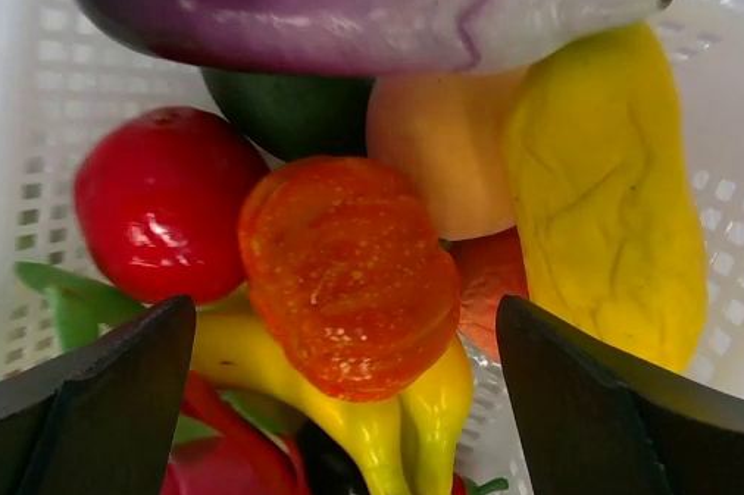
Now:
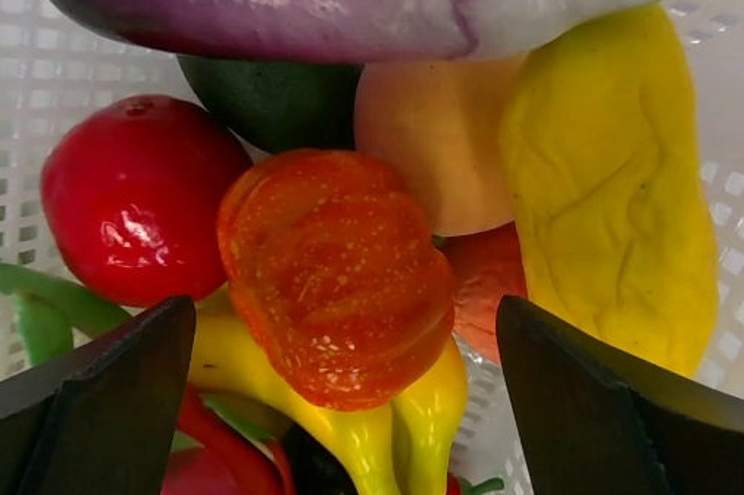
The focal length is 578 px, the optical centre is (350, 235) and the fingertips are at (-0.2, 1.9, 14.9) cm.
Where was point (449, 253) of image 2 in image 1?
[455, 254]
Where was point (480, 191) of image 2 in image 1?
[483, 197]
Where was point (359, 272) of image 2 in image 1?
[371, 268]
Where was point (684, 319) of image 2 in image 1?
[674, 313]
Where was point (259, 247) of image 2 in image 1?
[278, 245]
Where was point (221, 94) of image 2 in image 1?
[241, 107]
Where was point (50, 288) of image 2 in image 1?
[79, 286]
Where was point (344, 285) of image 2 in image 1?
[357, 279]
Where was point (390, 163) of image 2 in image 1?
[400, 170]
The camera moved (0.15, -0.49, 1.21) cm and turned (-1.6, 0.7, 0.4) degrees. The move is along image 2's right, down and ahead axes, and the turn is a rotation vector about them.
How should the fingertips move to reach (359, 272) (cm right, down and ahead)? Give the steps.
In image 1: (371, 268)
Lens distortion: small
Without the rotation = (371, 268) rotated by (1.6, -0.7, -0.4) degrees = (364, 252)
Disparity in y = 252 - 272 = -20 px
Pixels from centre = 252 - 235 = 17 px
Depth = (focal length * move down - pixels from centre * move ahead) / disparity = (578 * (-0.49) - 17 * 1.21) / (-20) = (-283.22 - 20.57) / (-20) = -303.79 / (-20) = 15.2 cm
Right of the camera = (x - centre x) * depth / focal length = (359 - 350) * 15.2 / 578 = 0.2 cm
Down from the camera = (y - centre y) * depth / focal length = (272 - 235) * 15.2 / 578 = 1.0 cm
Offset = (right, down, depth) - fingertips = (0.2, 1.0, 15.2) - (-0.2, 1.9, 14.9) = (0.4, -0.9, 0.3) cm
Would the fingertips close on that exact spot? maybe
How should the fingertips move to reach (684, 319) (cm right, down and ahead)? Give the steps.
In image 1: (674, 313)
Lens distortion: small
Without the rotation = (674, 313) rotated by (1.6, -0.7, -0.4) degrees = (664, 294)
Disparity in y = 294 - 319 = -25 px
Pixels from centre = 294 - 235 = 59 px
Depth = (focal length * move down - pixels from centre * move ahead) / disparity = (578 * (-0.49) - 59 * 1.21) / (-25) = (-283.22 - 71.39) / (-25) = -354.61 / (-25) = 14.2 cm
Right of the camera = (x - centre x) * depth / focal length = (684 - 350) * 14.2 / 578 = 8.2 cm
Down from the camera = (y - centre y) * depth / focal length = (319 - 235) * 14.2 / 578 = 2.1 cm
Offset = (right, down, depth) - fingertips = (8.2, 2.1, 14.2) - (-0.2, 1.9, 14.9) = (8.4, 0.2, -0.7) cm
Would the fingertips close on that exact spot? no
